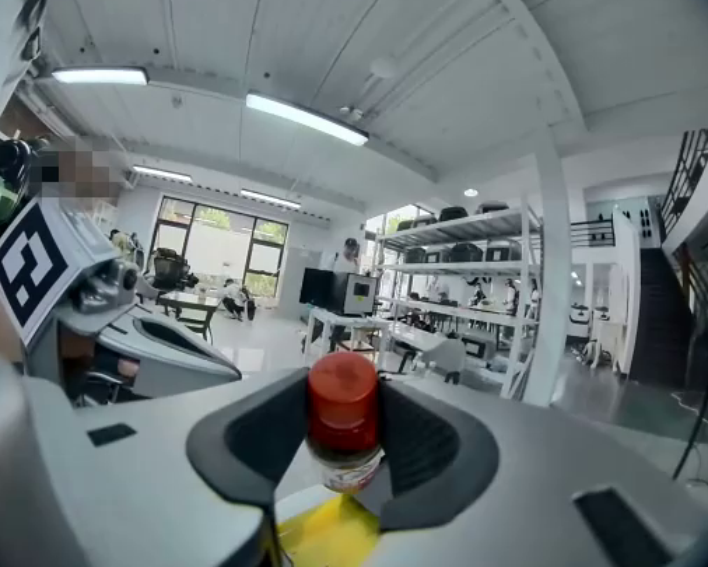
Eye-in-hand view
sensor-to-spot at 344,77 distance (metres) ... 1.4
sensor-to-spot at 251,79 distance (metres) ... 1.3
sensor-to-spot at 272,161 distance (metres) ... 2.9
